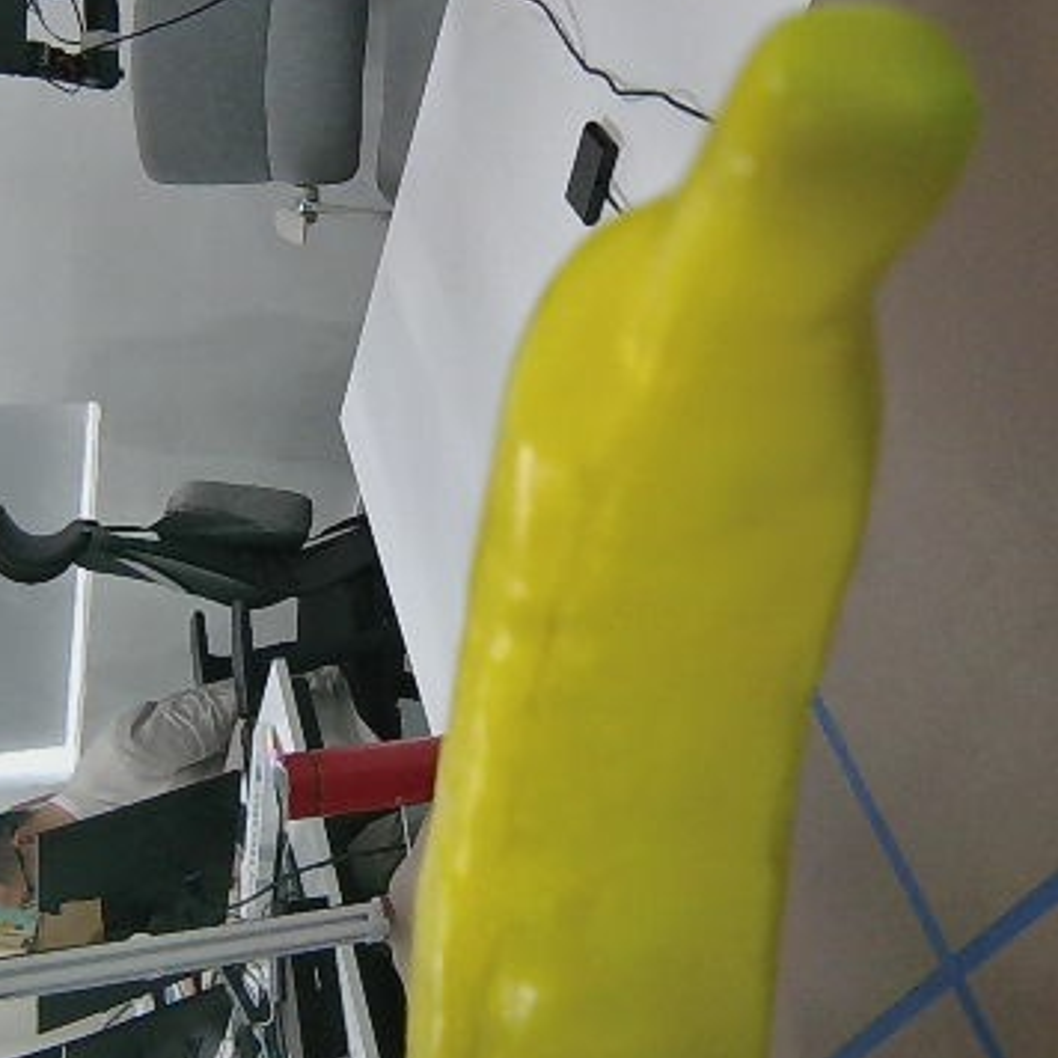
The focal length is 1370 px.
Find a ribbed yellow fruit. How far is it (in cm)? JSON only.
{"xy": [690, 420], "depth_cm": 12.1}
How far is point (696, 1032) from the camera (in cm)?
14.2
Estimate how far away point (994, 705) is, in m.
0.596
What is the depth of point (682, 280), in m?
0.119
